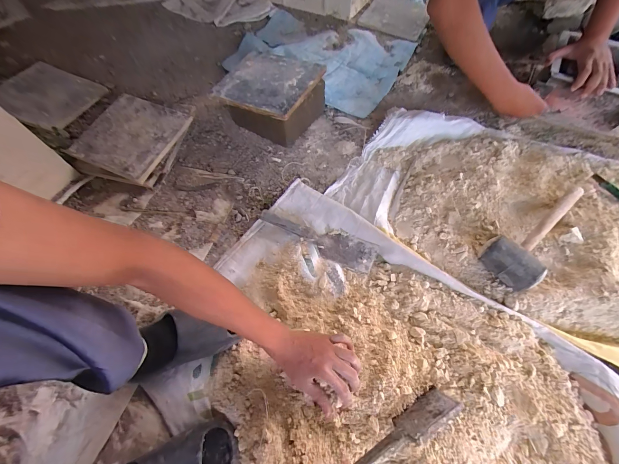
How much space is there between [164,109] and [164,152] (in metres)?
0.14

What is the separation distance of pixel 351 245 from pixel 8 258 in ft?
1.67

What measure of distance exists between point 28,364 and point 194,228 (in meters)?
0.42

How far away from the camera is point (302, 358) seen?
1.324ft

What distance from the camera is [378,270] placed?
56.5 cm

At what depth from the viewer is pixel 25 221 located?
18.9 centimetres

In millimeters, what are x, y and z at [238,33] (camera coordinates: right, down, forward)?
(-263, -735, 1002)

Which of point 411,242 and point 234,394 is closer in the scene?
point 234,394

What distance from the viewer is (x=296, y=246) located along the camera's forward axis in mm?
593

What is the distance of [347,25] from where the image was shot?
1057 millimetres

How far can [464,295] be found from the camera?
51.2cm

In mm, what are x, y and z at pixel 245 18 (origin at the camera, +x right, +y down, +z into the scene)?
(-260, -865, 1094)

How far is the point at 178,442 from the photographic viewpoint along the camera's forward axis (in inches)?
16.45

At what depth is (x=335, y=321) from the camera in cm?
50.5

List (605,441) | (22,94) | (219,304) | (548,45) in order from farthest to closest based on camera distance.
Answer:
1. (548,45)
2. (22,94)
3. (605,441)
4. (219,304)

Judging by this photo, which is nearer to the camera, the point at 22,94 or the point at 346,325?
the point at 346,325

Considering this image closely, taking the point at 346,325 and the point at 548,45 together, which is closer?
the point at 346,325

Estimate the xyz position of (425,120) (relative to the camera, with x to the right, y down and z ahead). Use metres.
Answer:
(0.311, -0.299, 0.724)

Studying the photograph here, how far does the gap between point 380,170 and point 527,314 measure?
43.1cm

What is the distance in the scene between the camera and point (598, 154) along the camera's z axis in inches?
27.61

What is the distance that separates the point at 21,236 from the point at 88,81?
0.99m

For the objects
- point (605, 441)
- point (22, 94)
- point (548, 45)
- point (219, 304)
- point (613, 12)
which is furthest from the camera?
point (548, 45)

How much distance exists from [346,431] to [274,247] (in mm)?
358
